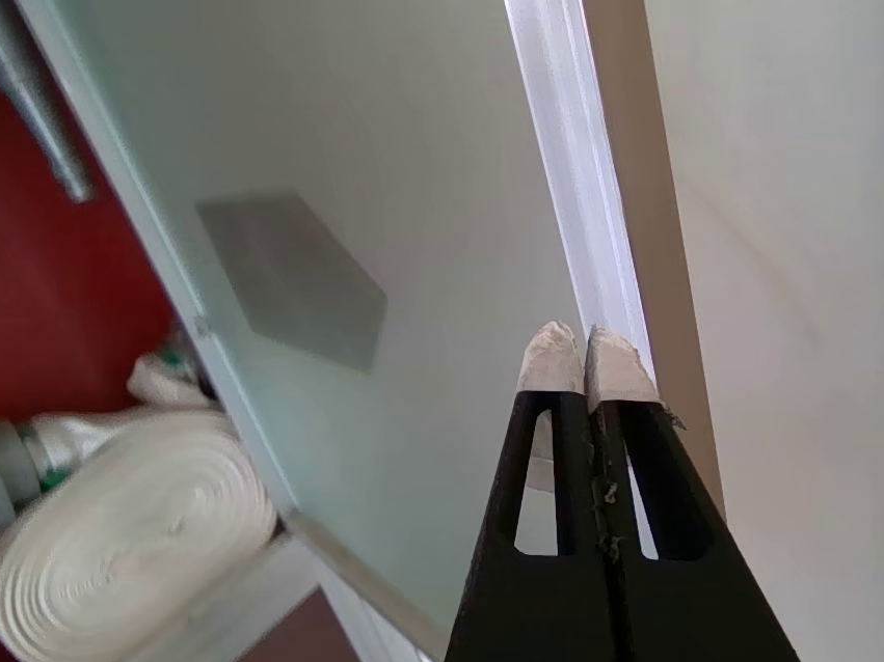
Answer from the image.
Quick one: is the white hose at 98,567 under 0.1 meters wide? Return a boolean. False
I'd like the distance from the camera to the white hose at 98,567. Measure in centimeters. ~62.0 centimeters.
